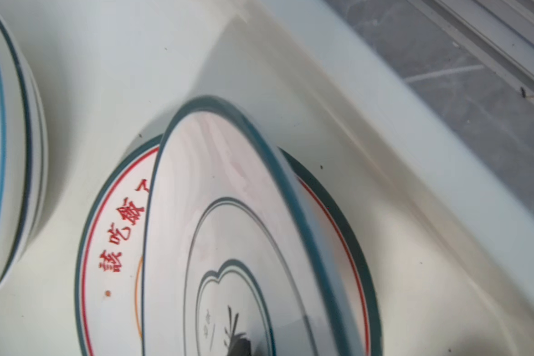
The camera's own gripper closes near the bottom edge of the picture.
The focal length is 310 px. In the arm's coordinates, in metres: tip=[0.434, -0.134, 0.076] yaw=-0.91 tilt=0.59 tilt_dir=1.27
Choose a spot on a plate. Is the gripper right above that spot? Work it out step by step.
Plate: pixel (106, 283)
Going straight down, the gripper lands at: (291, 354)
Offset right in the image ≈ -0.138 m
Offset up in the image ≈ -0.008 m, ignoring height (the point only appears above the landing spot because of the viewpoint)
Image right, in the arm's axes = (cos(yaw), sin(yaw)) = (cos(-0.91), sin(-0.91)) = (0.614, -0.790)
Image up, in the arm's axes = (-sin(yaw), cos(yaw)) = (0.790, 0.614)
Move = offset right * image right + offset up * image up = -0.138 * (0.614, -0.790) + (-0.008) * (0.790, 0.614) = (-0.091, 0.104) m
New position = tip + move = (0.434, -0.134) + (-0.091, 0.104) = (0.343, -0.030) m
Length of the move = sqrt((-0.091)^2 + 0.104^2) = 0.138 m
Lined up (within 0.02 m)? 0.138 >= 0.02, so no
